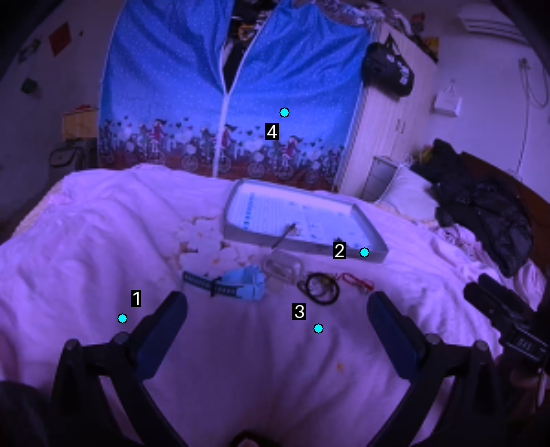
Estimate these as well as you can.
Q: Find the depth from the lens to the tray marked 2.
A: 40.0 cm
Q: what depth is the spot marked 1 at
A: 16.5 cm
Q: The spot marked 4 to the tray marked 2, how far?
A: 90.5 cm
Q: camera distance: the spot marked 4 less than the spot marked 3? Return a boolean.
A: False
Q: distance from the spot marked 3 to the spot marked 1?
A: 22.8 cm
